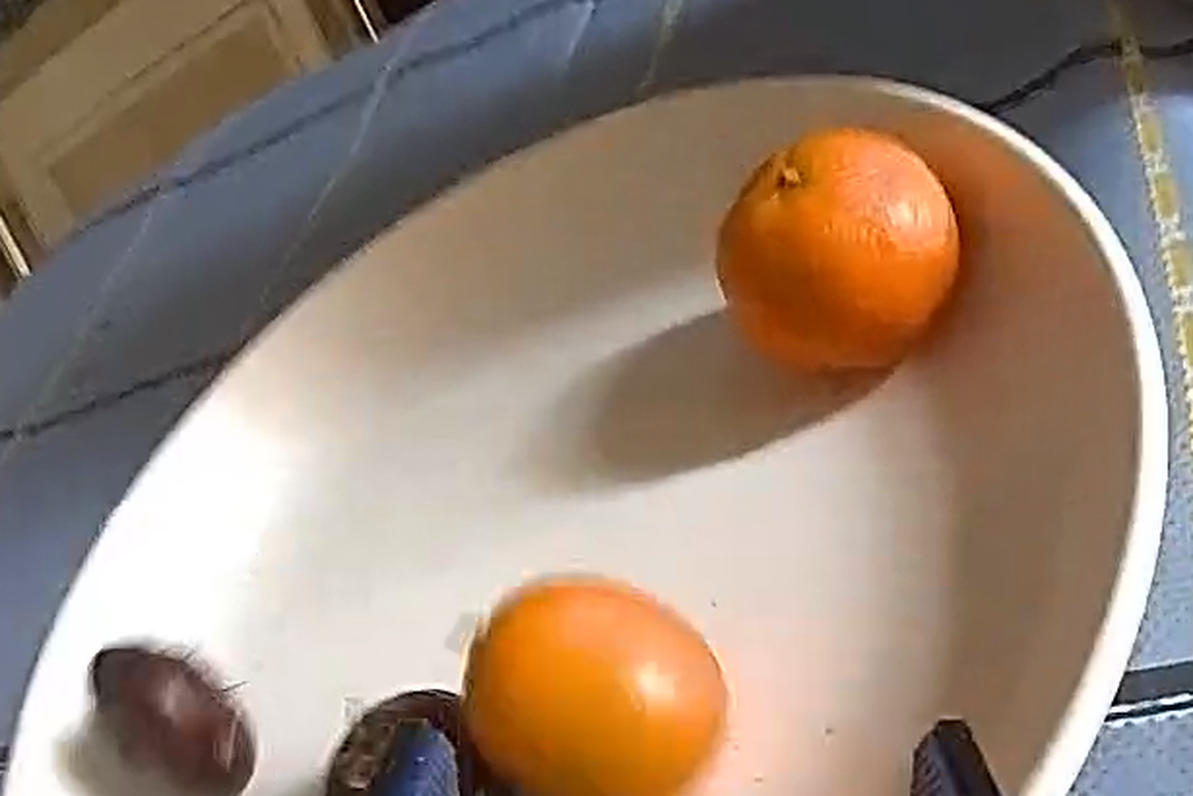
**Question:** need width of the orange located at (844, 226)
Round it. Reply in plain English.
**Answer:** Edge to edge, the orange located at (844, 226) spans 0.04 meters.

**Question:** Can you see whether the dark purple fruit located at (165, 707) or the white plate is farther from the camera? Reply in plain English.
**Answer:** Of the two, the dark purple fruit located at (165, 707) and the white plate, the farther is the white plate.

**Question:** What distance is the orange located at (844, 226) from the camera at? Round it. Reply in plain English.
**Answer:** The estimated depth of the orange located at (844, 226) from the camera is 0.21 meters.

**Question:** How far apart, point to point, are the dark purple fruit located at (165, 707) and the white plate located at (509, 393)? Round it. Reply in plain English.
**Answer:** Between the dark purple fruit located at (165, 707) and the white plate located at (509, 393), the distance is 0.11 meters.

